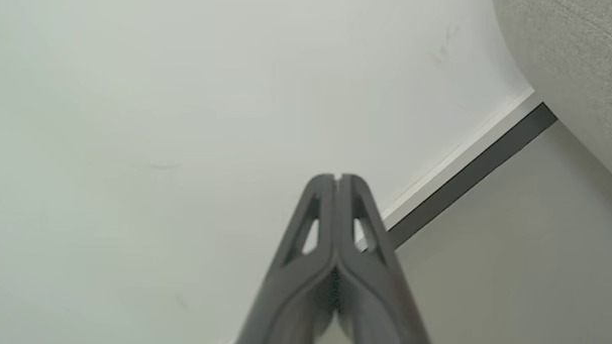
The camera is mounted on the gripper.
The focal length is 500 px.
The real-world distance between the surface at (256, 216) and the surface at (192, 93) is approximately 21.3 cm.
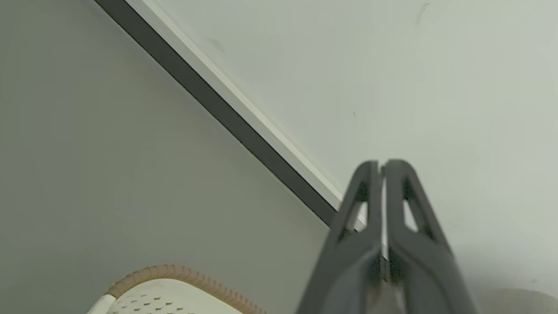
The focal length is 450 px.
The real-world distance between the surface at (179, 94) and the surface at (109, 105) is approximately 12.0 cm.
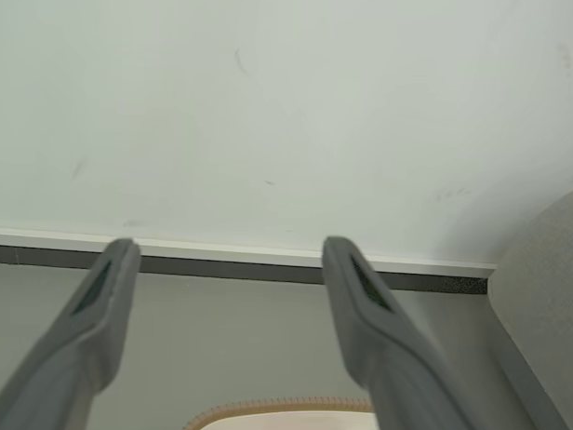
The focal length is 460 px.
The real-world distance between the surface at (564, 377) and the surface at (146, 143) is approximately 60.6 cm.
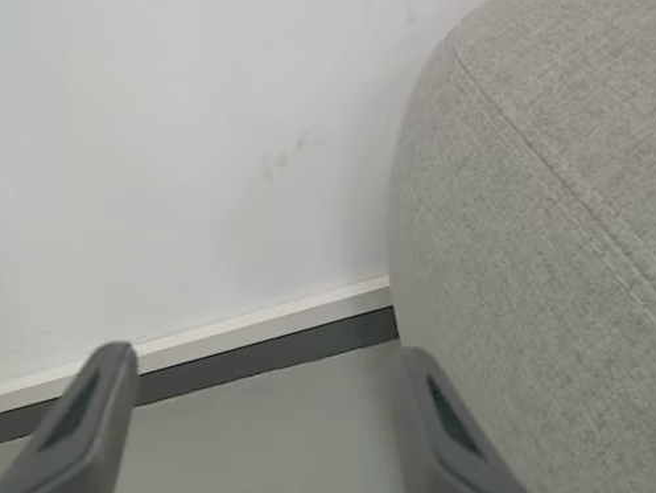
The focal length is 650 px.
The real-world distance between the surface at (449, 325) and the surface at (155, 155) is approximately 30.0 cm.
